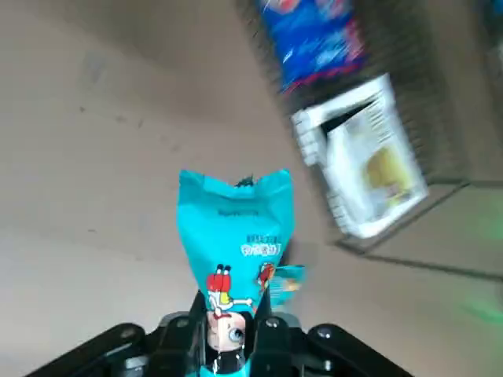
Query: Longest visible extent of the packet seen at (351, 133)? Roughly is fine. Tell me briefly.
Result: Along its longest axis, the packet seen at (351, 133) measures 6 inches.
